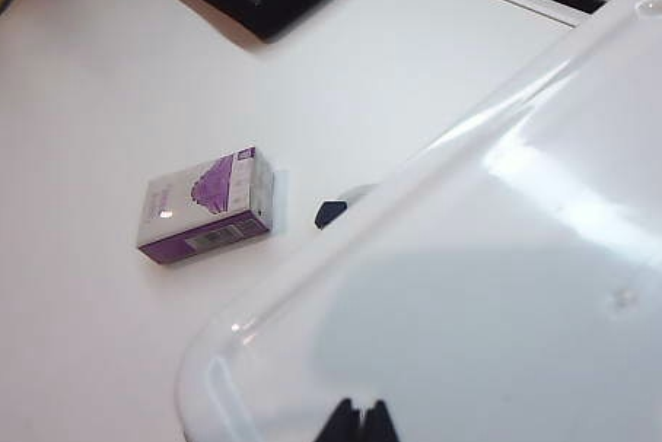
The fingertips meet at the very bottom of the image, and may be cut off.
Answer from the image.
- TCP approach offset of the box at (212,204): 10.0 inches
- lateral gap from the jaws to the box: 4.8 inches left
